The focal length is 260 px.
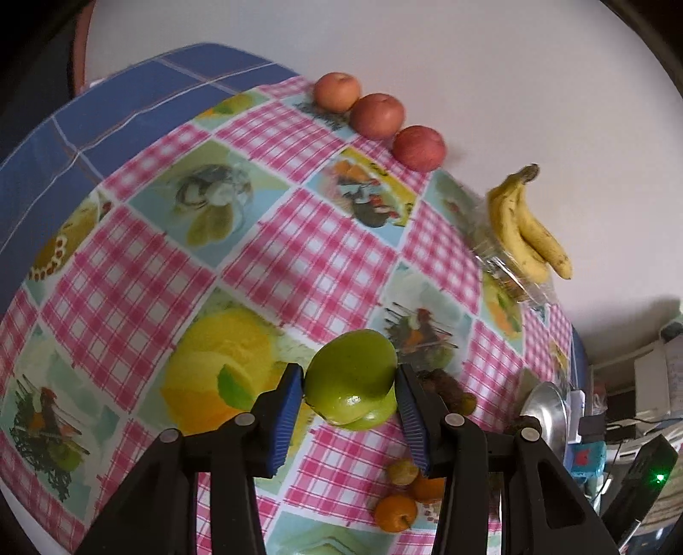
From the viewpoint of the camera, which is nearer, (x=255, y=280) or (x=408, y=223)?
(x=255, y=280)

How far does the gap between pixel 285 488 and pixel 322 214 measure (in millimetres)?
239

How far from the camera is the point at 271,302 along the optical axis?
0.20 meters

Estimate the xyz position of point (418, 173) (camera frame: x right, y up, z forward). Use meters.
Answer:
(0.113, 0.197, 0.362)

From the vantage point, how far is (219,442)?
0.197ft

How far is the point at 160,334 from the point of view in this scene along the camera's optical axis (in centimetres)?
15.1

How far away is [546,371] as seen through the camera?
338mm

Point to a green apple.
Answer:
(350,376)

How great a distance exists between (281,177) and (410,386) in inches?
9.11

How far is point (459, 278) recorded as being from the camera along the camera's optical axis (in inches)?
11.76

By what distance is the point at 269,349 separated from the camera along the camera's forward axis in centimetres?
18.5

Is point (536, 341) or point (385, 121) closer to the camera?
point (385, 121)

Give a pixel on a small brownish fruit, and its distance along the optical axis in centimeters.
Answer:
(402, 472), 17.5 centimeters

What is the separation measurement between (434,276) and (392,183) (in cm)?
13.3

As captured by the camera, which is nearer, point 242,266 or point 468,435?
point 468,435

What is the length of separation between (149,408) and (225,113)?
32.0 cm

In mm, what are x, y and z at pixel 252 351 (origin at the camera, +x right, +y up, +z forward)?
(-68, -37, 179)

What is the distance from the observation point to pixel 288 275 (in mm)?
210

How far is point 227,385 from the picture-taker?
6.40 inches
